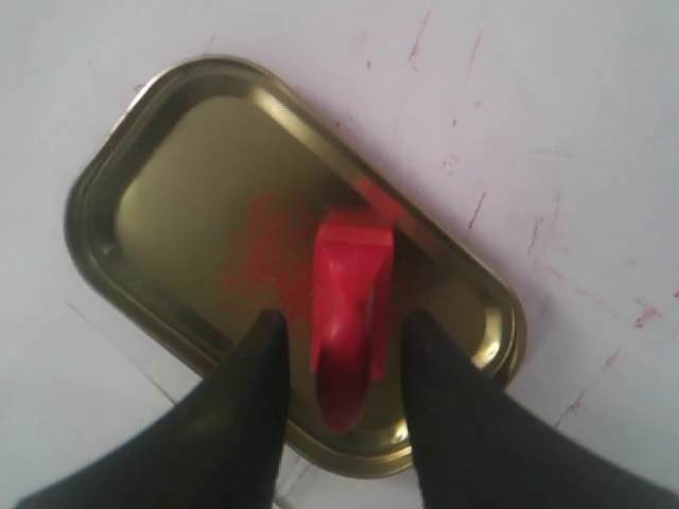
Looking at this photo, what's the depth of the point at (612, 317) in inches? A rough figure will do. Format: JSON
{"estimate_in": 6}
I wonder if the gold-lined tin lid at (158, 191) is further away from the camera than the red stamp at (350, 317). Format: JSON
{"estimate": true}
Given 10 inches, is the point at (197, 35) nearer the camera than that? Format: JSON
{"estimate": true}
At what distance from the camera does the point at (414, 104) appear in inches? A rough figure will do. Format: JSON
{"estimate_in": 6}
For this image, determine the depth of the point at (166, 148). Report lengths in inches. A rough figure will do. Format: JSON
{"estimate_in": 6}
How far is the point at (45, 264) from me, looking through this camera in inches? A rough figure will do. Format: JSON
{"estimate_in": 7}
How far is it from the gold-lined tin lid at (158, 191) over to the red stamp at (350, 317) in inches? A rough figure will do. Format: JSON
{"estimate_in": 3}
